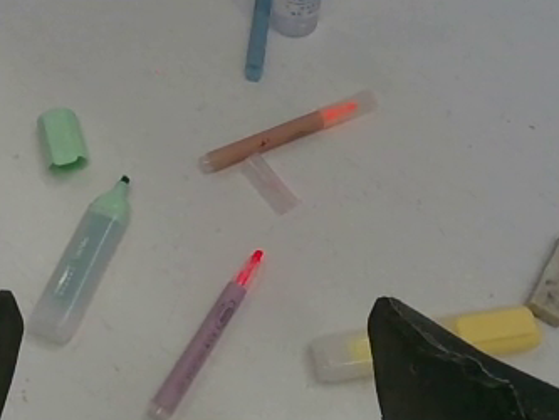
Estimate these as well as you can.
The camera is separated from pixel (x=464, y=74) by 451 mm.
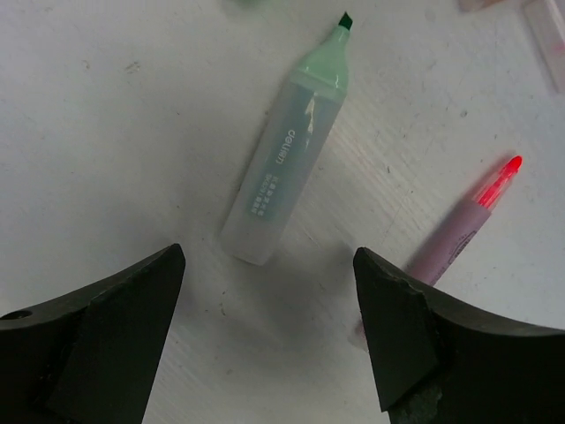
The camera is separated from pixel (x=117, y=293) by 92 mm.
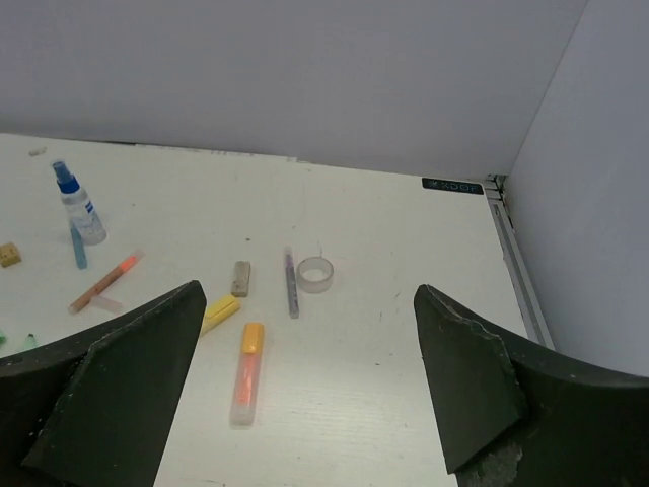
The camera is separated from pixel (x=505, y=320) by 515 mm.
